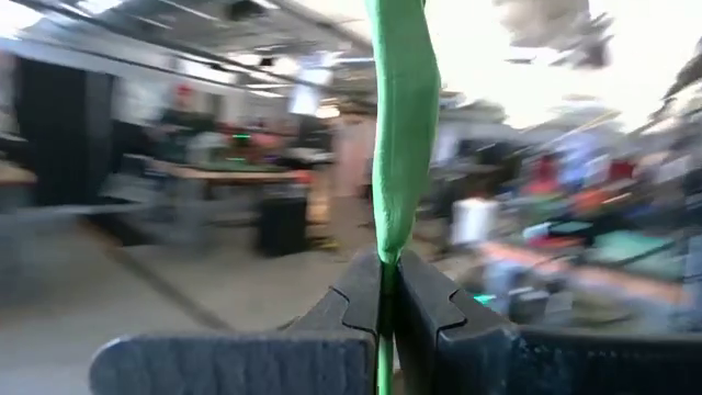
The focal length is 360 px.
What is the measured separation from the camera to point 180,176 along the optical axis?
10.942 ft

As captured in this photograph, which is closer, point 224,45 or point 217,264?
point 217,264

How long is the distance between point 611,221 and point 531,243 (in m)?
0.337

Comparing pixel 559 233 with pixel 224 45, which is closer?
pixel 559 233

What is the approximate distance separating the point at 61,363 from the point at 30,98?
334.2cm

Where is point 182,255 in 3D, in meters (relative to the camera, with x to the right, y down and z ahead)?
(-1.666, 0.532, 3.454)

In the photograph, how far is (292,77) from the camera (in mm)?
5042

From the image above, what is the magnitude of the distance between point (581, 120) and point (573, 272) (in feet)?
10.750

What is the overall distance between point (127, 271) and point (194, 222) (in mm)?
740

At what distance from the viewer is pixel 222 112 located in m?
4.740

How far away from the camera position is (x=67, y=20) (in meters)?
3.981

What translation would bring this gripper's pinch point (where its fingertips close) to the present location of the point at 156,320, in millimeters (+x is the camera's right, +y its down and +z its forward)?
(-1266, 748, 2138)

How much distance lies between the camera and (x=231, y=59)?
480.7 centimetres

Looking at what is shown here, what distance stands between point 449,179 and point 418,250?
1.175 m

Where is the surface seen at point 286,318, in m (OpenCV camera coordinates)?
(-0.468, 0.833, 2.501)

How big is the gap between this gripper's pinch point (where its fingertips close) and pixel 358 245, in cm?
443.0

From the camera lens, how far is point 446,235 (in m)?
4.560

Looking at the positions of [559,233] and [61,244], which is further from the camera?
[61,244]

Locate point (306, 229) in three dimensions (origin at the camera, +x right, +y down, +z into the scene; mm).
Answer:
(-520, 326, 3963)

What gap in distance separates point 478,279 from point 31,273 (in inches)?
127.50

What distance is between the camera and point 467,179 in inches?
188.64

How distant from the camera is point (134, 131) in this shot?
13.897 ft

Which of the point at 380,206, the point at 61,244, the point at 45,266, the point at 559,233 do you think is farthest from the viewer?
the point at 61,244

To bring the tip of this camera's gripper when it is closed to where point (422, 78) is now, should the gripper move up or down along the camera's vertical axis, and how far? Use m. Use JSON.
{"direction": "up", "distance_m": 0.050}

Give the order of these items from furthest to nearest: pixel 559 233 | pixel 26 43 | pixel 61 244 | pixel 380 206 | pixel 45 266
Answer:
pixel 26 43, pixel 61 244, pixel 45 266, pixel 559 233, pixel 380 206

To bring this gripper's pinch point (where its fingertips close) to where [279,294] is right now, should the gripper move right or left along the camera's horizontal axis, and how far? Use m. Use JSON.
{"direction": "left", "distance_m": 0.609}

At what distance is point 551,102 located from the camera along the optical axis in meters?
4.223
